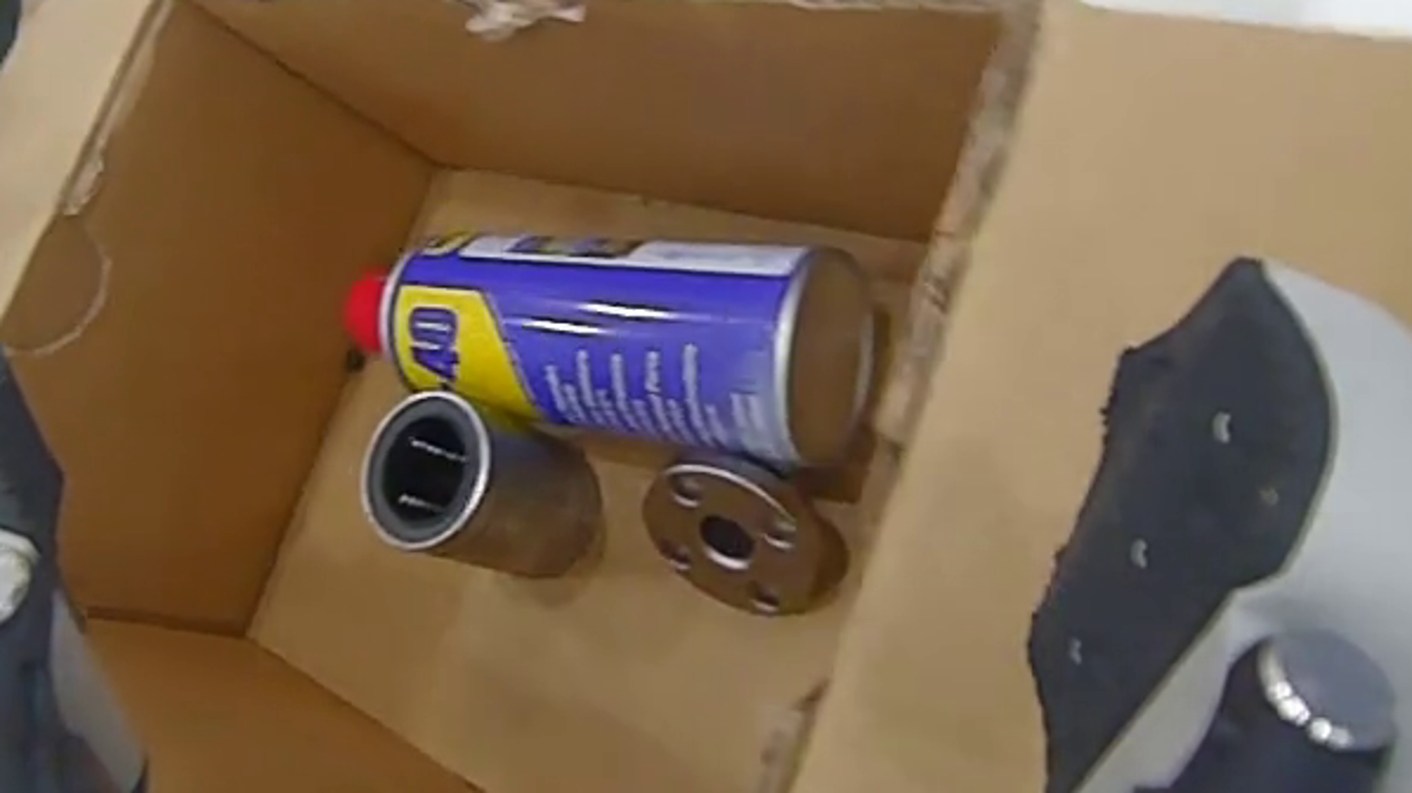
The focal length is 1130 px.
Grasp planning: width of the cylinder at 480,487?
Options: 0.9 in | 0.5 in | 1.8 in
1.8 in
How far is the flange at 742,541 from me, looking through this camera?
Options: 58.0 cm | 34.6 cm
34.6 cm
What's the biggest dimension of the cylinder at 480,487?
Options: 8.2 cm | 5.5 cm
8.2 cm
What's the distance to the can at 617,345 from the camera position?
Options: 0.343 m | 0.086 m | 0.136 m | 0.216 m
0.343 m
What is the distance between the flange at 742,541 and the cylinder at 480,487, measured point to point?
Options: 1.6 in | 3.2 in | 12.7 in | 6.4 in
3.2 in
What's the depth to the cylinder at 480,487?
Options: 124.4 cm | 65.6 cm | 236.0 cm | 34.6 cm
34.6 cm
